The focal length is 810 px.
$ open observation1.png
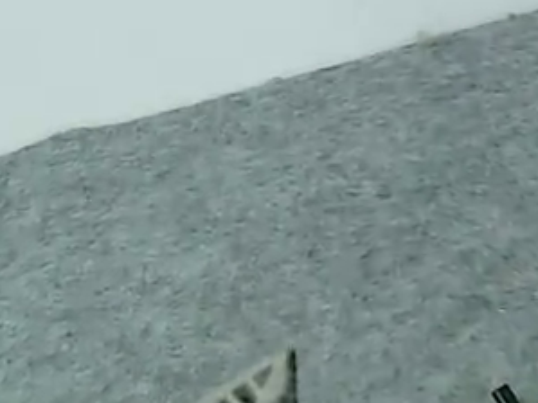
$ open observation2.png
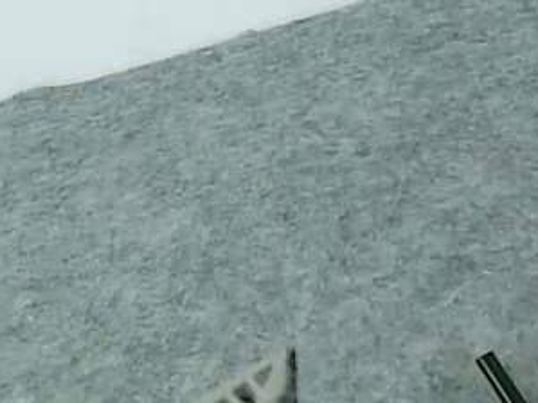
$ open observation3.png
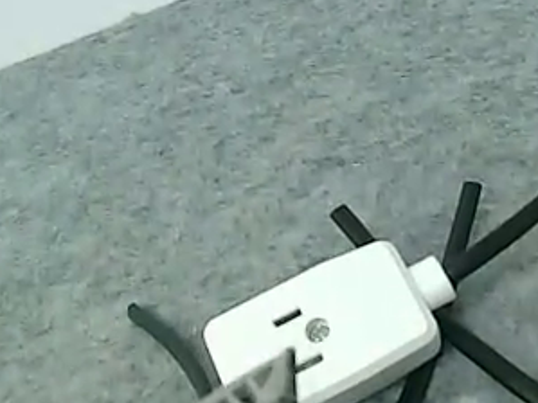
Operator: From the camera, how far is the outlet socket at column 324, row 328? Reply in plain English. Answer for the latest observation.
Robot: 186 millimeters, roughly.
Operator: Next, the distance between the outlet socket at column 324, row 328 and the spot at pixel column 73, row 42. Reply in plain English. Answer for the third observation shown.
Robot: It comes to 265 millimeters.
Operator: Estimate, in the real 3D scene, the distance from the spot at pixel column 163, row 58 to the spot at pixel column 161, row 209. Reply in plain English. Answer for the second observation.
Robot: I'd say 105 millimeters.
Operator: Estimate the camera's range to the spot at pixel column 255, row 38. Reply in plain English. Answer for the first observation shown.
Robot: Somewhere near 402 millimeters.
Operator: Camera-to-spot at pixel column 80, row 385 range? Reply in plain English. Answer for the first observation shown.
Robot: 299 millimeters or so.
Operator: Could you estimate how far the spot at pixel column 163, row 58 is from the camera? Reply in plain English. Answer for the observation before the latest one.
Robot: The camera is 401 millimeters from the spot at pixel column 163, row 58.
